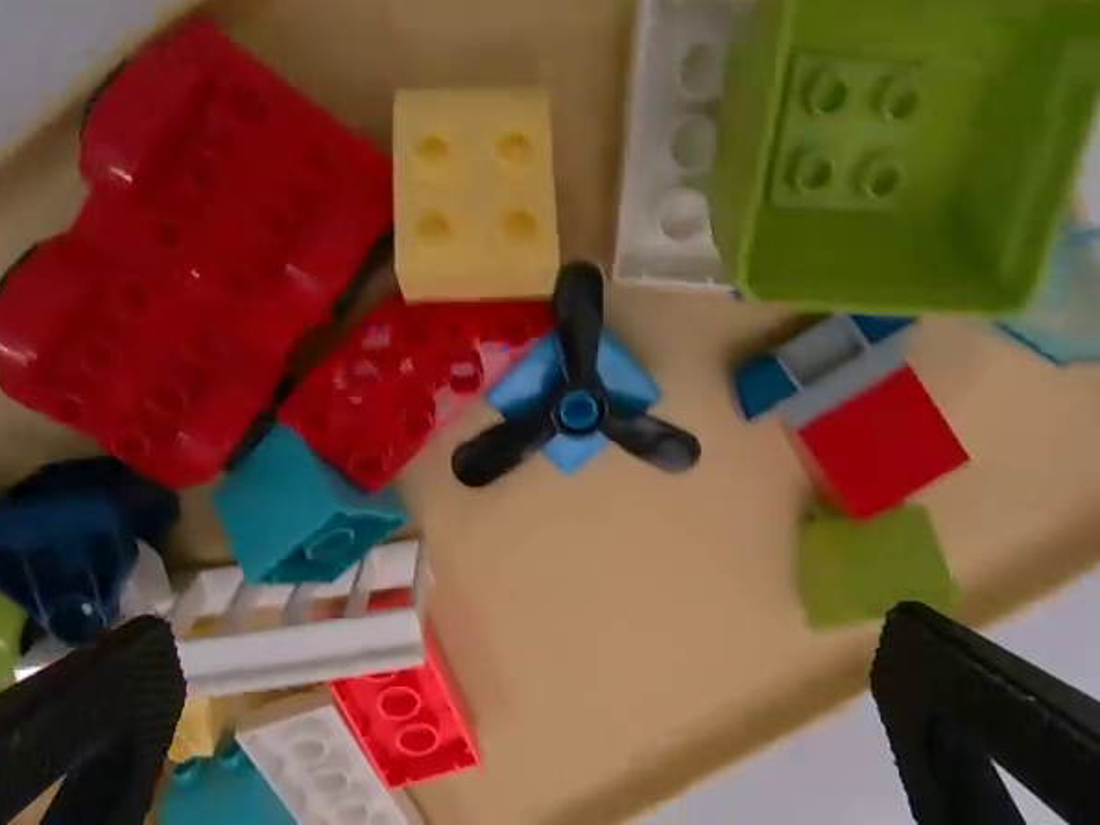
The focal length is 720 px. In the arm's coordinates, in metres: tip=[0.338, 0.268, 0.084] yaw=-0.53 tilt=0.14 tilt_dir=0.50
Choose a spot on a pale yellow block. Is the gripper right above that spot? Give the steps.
Pale yellow block: at (475, 194)
Spot straight below the gripper: (503, 418)
Offset right in the image ≈ -0.005 m
Offset up in the image ≈ 0.053 m
Image right, in the arm's axes = (cos(yaw), sin(yaw)) = (cos(-0.53), sin(-0.53)) = (0.863, -0.506)
Image up, in the arm's axes = (-sin(yaw), cos(yaw)) = (0.506, 0.863)
Move = offset right × image right + offset up × image up = -0.005 × (0.863, -0.506) + 0.053 × (0.506, 0.863) = (0.023, 0.048) m
Target = tip + move = (0.338, 0.268) + (0.023, 0.048) = (0.361, 0.316) m
Length of the move = √(0.023² + 0.048²) = 0.053 m
Lined up (within 0.02 m)? 0.053 ≥ 0.02, so no
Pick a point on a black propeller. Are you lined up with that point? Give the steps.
Black propeller: at (578, 403)
Spot straight below the gripper: (503, 418)
Offset right in the image ≈ 0.019 m
Offset up in the image ≈ 0.004 m
Image right, in the arm's axes = (cos(yaw), sin(yaw)) = (cos(-0.53), sin(-0.53)) = (0.863, -0.506)
Image up, in the arm's axes = (-sin(yaw), cos(yaw)) = (0.506, 0.863)
Move = offset right × image right + offset up × image up = 0.019 × (0.863, -0.506) + 0.004 × (0.506, 0.863) = (0.018, -0.006) m
Target = tip + move = (0.338, 0.268) + (0.018, -0.006) = (0.356, 0.262) m
Length of the move = √(0.018² + (-0.006)²) = 0.019 m
Lined up (within 0.02 m)? 0.019 < 0.02, so yes
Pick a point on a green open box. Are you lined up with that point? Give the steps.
Green open box: at (1045, 144)
Spot straight below the gripper: (503, 418)
Offset right in the image ≈ 0.105 m
Offset up in the image ≈ 0.063 m
Image right, in the arm's axes = (cos(yaw), sin(yaw)) = (cos(-0.53), sin(-0.53)) = (0.863, -0.506)
Image up, in the arm's axes = (-sin(yaw), cos(yaw)) = (0.506, 0.863)
Move = offset right × image right + offset up × image up = 0.105 × (0.863, -0.506) + 0.063 × (0.506, 0.863) = (0.122, 0.001) m
Target = tip + move = (0.338, 0.268) + (0.122, 0.001) = (0.460, 0.269) m
Length of the move = √(0.122² + 0.001²) = 0.122 m
Lined up (within 0.02 m)? 0.122 ≥ 0.02, so no
